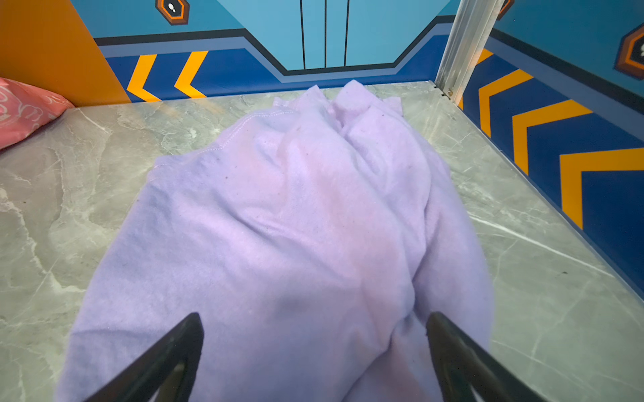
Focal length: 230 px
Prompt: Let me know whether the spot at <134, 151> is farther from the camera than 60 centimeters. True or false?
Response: false

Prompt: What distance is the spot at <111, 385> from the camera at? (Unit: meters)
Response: I'd say 0.060 meters.

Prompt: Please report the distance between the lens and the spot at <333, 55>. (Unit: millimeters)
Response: Maybe 396 millimeters.

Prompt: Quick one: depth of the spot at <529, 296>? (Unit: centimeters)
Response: That's 16.6 centimeters.

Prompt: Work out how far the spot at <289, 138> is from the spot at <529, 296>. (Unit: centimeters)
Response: About 22.0 centimeters apart.

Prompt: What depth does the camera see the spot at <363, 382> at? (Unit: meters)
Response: Depth: 0.127 meters.

